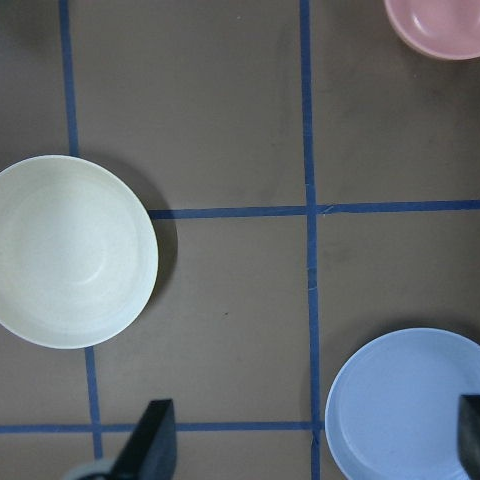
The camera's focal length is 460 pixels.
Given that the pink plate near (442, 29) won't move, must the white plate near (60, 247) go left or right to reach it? right
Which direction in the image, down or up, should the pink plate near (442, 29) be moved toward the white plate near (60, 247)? down
